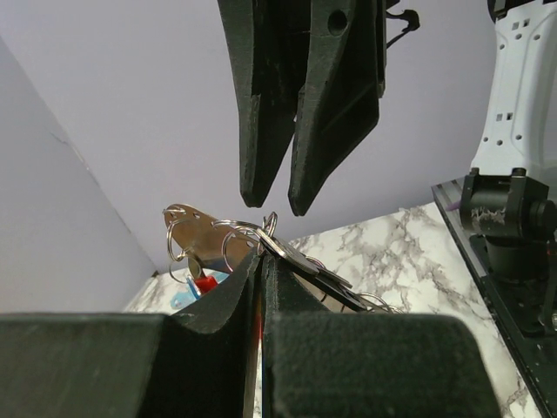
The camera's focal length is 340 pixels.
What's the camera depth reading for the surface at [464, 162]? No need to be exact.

68 cm

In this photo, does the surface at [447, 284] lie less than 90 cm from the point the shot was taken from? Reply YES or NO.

YES

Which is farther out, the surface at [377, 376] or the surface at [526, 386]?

the surface at [526, 386]

